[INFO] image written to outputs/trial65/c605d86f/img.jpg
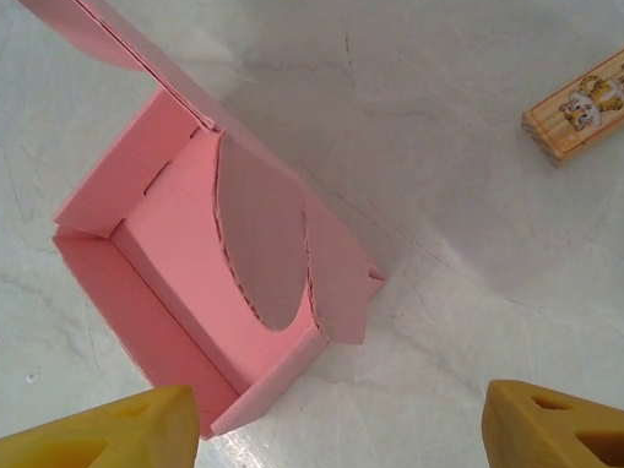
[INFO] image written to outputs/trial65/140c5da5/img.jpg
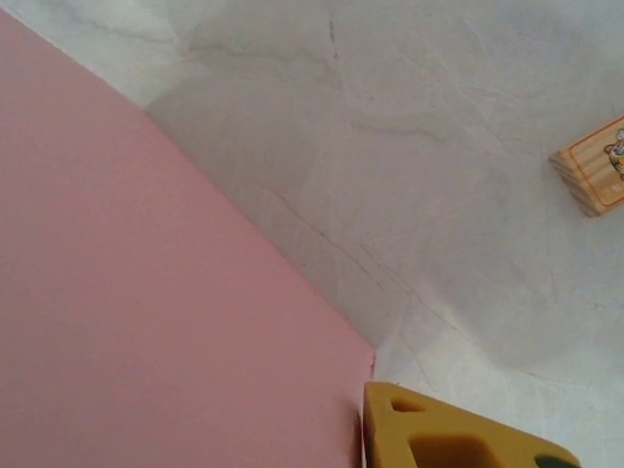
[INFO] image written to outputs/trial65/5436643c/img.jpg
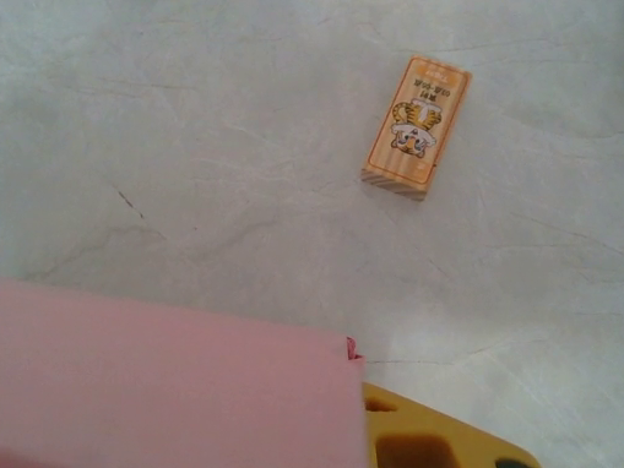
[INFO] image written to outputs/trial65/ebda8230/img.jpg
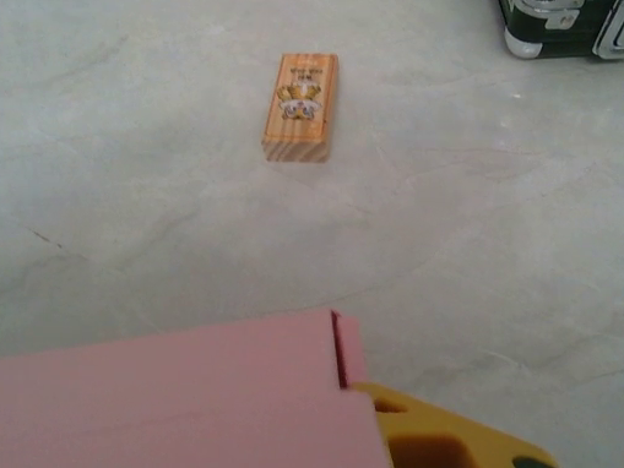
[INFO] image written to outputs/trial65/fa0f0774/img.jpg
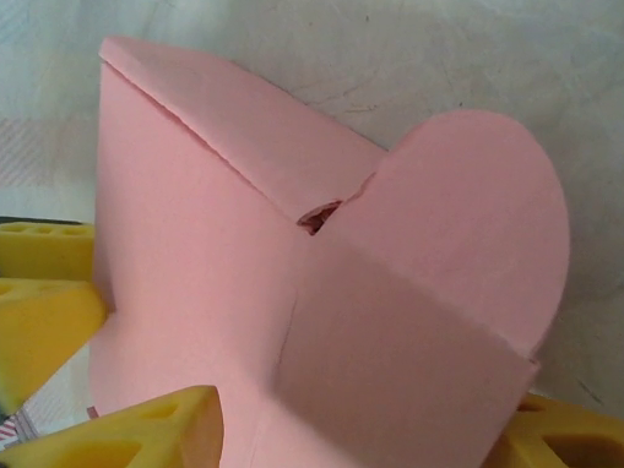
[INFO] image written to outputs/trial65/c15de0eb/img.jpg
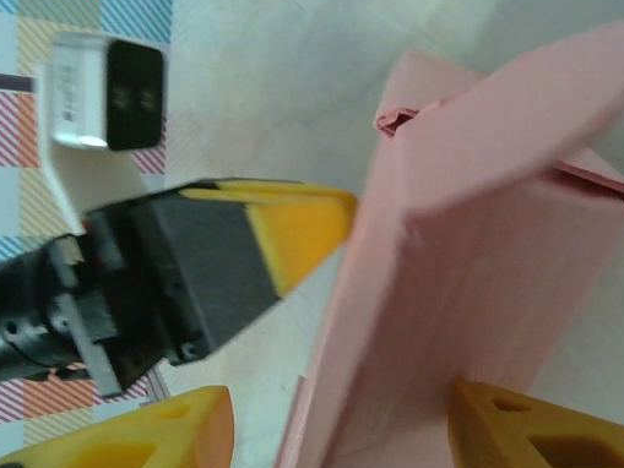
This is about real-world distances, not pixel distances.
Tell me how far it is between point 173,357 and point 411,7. roughly 17.6 cm
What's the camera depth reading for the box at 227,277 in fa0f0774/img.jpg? roughly 10.9 cm
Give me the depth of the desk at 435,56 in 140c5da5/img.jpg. roughly 20.0 cm
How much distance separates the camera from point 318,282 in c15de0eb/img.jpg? roughly 28.3 cm
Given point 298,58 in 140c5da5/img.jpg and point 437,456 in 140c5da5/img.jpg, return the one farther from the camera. point 298,58 in 140c5da5/img.jpg
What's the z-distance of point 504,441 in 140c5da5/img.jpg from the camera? roughly 6.7 cm
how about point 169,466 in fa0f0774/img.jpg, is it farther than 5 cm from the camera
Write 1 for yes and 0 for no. 1
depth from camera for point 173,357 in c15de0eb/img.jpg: roughly 18.7 cm
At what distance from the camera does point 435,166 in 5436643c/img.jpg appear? roughly 19.8 cm
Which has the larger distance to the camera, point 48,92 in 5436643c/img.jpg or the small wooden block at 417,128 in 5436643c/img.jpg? point 48,92 in 5436643c/img.jpg
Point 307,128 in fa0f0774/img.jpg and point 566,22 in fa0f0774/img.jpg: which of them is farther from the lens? point 307,128 in fa0f0774/img.jpg
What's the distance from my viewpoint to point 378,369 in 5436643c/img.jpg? roughly 19.4 cm
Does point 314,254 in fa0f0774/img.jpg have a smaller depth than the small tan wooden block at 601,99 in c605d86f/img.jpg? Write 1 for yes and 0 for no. 1
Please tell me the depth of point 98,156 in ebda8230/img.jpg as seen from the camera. roughly 24.1 cm
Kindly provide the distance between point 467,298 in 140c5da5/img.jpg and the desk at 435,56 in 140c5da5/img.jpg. roughly 10.2 cm
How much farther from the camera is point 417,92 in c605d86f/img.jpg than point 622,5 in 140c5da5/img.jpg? 6.7 cm
